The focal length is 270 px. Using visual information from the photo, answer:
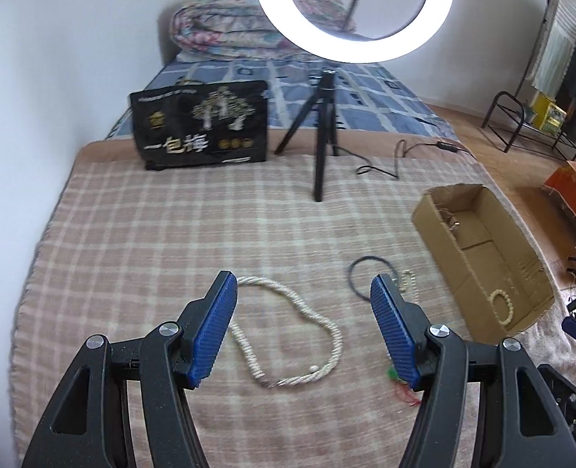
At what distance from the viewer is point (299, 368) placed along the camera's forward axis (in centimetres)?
26.3

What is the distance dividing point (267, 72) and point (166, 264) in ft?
2.568

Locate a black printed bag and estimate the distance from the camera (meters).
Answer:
(202, 125), 0.393 meters

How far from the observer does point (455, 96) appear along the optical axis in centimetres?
154.1

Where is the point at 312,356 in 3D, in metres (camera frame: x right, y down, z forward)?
(0.026, 0.136, 0.272)

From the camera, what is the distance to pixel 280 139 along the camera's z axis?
510 millimetres

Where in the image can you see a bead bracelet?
(502, 304)

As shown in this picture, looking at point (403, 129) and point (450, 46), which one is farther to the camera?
point (450, 46)

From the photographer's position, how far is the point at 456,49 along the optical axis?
1228mm

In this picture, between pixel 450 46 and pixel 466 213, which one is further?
pixel 450 46

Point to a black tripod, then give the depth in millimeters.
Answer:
(323, 149), 392 millimeters

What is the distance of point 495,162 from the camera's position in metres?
1.226

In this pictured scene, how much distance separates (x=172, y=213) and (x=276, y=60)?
874 millimetres

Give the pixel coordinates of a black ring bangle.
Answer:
(370, 276)

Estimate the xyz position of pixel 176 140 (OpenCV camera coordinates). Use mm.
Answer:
(-187, -151, 397)

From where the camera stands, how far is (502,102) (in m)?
1.386

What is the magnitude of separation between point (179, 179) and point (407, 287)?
1.292 feet

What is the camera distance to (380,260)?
35.6 cm

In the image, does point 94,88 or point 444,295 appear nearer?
point 444,295

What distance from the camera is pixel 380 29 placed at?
117.7 centimetres

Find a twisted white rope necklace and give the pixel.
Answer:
(297,328)

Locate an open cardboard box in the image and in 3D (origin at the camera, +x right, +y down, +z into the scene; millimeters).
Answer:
[439, 239], at (216, 12, 337)

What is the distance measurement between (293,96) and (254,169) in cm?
38.8
